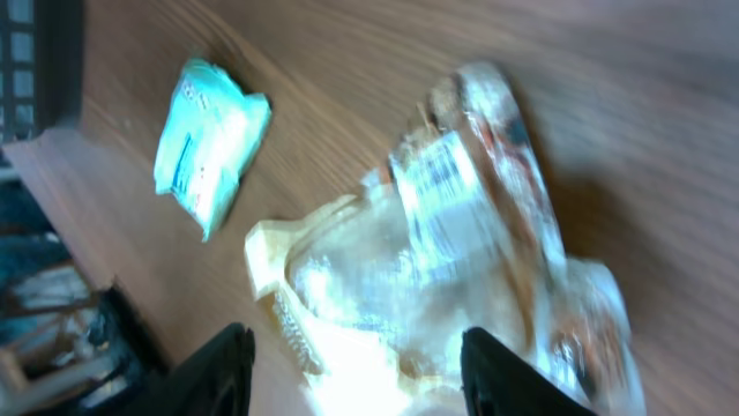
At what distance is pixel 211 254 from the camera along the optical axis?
32.7 centimetres

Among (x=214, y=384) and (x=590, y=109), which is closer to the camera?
(x=214, y=384)

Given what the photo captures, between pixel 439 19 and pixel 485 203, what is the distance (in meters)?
0.093

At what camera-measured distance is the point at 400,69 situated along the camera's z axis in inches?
7.65

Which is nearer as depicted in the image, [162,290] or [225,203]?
[225,203]

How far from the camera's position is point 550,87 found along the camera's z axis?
157 mm

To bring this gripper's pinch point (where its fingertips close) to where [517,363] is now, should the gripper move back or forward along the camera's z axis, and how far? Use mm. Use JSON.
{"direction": "back", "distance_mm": 23}

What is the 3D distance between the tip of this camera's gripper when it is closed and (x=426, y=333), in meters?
0.085

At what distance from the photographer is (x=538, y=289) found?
149 millimetres

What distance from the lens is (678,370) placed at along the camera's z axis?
0.150 m

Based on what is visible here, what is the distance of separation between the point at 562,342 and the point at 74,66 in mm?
500

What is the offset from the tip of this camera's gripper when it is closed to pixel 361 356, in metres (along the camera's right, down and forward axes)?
(-0.002, 0.051, 0.119)

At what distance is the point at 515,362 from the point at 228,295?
0.297 meters

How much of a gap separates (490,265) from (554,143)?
6.0 cm

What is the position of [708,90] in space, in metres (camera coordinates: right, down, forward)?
(0.120, -0.041, 0.130)

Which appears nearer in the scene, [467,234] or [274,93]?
[467,234]

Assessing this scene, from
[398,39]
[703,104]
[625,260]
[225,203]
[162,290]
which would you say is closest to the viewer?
[703,104]

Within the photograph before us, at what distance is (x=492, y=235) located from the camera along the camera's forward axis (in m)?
0.151

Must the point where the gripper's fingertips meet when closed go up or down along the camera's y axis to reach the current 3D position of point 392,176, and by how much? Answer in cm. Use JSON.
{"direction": "up", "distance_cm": 4.9}

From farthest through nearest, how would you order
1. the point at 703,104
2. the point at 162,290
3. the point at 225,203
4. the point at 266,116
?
the point at 162,290 > the point at 225,203 > the point at 266,116 > the point at 703,104

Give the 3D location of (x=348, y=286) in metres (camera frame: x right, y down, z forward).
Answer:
(-0.009, 0.039, 0.184)

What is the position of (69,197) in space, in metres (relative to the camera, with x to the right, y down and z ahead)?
(-0.399, -0.013, 0.499)

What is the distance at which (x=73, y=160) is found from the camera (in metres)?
0.468

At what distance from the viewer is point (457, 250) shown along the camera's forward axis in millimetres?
158

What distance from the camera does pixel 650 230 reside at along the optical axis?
0.147 meters

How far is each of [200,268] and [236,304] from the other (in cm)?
5.4

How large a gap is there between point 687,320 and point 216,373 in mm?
172
